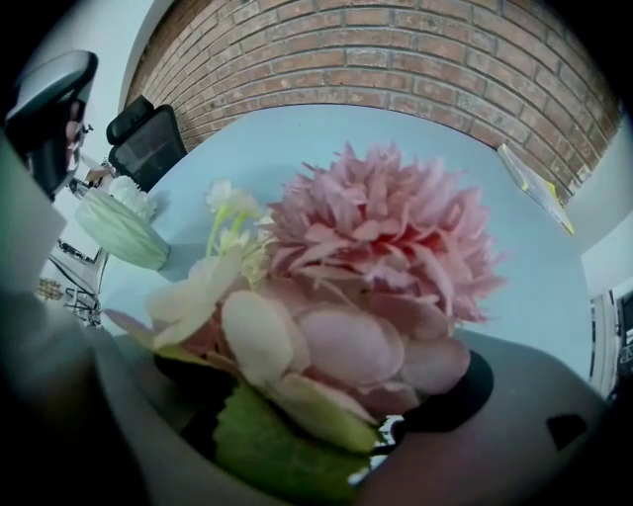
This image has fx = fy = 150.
z offset the point at (234, 128) from the point at (298, 170) - 17.7 centimeters
distance between the point at (325, 123) and the point at (350, 130) - 7.7 centimeters
depth to the point at (181, 267) - 14.2 centimeters
sensor-to-point at (421, 126) distance - 25.0 centimeters
measured depth of the point at (239, 148) - 26.8 centimeters
true distance the point at (239, 148) to the point at (298, 170) - 19.0 centimeters
camera range to the point at (325, 123) - 27.9 centimeters
true distance the point at (234, 128) to the point at (181, 267) - 47.5 centimeters
